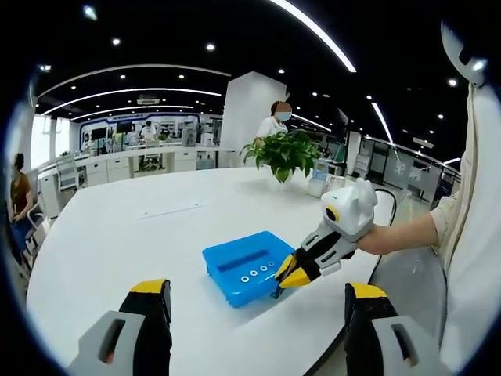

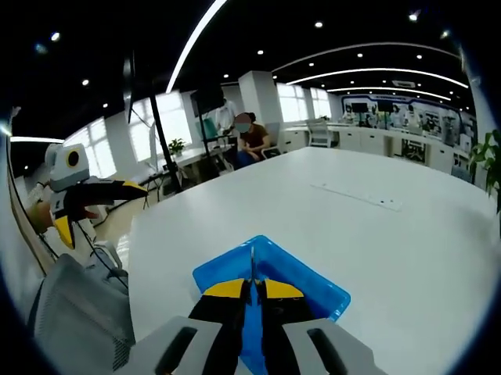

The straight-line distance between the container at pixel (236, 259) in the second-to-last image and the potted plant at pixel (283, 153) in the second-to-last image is 53.2 cm.
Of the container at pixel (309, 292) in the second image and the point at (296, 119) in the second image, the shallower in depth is the container at pixel (309, 292) in the second image.
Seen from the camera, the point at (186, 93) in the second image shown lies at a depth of 345.3 cm.
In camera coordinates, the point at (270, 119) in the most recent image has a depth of 374.8 cm.
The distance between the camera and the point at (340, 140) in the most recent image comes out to 217.5 cm.
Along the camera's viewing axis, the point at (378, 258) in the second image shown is 20.7 cm out.
